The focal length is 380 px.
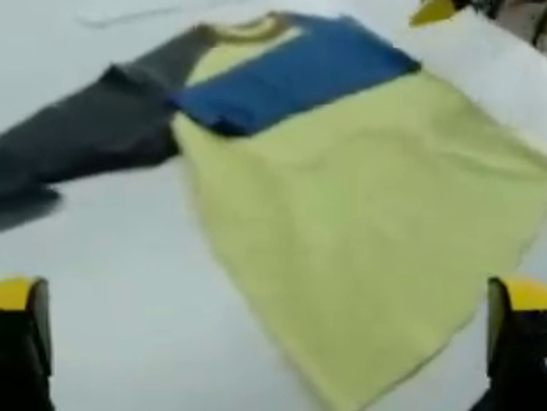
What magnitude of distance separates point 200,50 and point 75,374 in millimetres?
357

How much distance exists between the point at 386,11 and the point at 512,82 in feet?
0.809

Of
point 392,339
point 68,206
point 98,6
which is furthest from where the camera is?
point 98,6

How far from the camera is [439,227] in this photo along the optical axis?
0.290 meters

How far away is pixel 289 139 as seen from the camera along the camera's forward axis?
333 mm

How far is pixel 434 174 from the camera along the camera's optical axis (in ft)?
1.073

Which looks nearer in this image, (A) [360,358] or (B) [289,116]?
(A) [360,358]

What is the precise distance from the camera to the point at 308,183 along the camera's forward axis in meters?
0.304

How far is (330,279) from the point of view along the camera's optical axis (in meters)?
0.254

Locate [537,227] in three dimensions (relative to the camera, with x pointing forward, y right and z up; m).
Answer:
(0.299, 0.252, -0.036)

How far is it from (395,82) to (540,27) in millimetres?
1716

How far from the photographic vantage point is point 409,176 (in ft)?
1.055

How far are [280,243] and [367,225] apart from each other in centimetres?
7.0

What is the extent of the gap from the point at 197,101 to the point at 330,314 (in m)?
0.227

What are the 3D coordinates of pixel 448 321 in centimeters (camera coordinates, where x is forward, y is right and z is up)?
(24.0, 12.3, -8.8)

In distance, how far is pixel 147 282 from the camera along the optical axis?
0.773 feet

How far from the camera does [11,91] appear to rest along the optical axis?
0.324m

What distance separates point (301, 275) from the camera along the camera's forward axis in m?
0.253

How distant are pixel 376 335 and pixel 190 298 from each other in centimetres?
12.1

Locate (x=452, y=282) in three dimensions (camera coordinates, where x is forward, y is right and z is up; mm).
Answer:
(260, 134, -64)

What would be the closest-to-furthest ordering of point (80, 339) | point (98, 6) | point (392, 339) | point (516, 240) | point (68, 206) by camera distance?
point (80, 339) → point (392, 339) → point (68, 206) → point (516, 240) → point (98, 6)

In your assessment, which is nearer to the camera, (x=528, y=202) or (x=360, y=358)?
(x=360, y=358)
